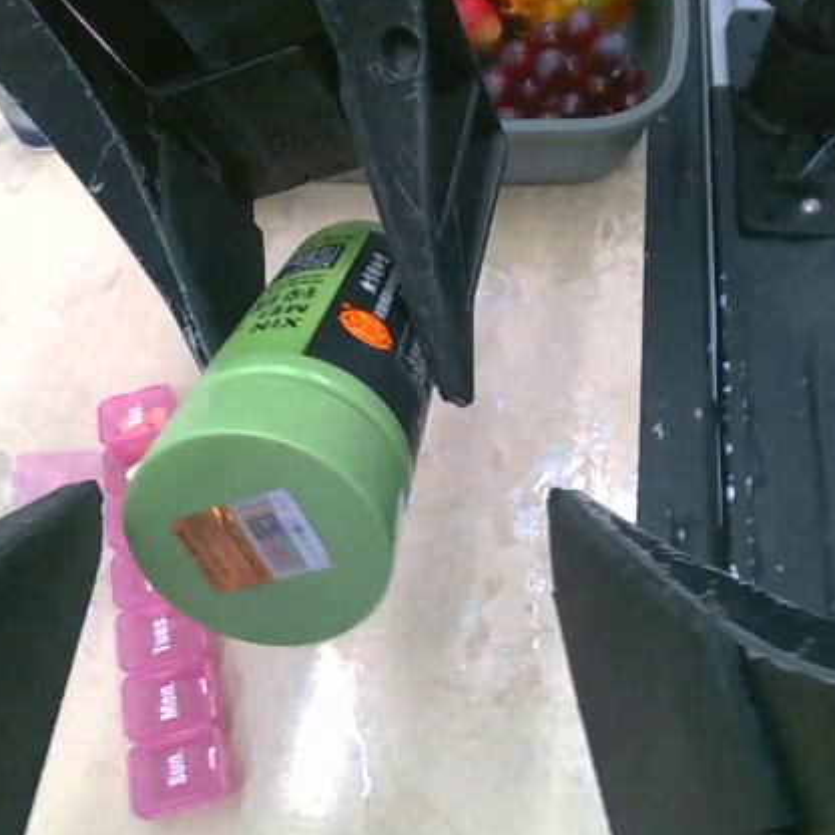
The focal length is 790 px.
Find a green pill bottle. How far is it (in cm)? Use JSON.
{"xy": [265, 496], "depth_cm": 13.0}
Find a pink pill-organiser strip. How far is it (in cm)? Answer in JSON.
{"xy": [173, 711], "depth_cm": 32.3}
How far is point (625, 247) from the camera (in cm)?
45.3
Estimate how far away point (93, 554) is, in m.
0.14
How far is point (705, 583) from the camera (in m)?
0.10
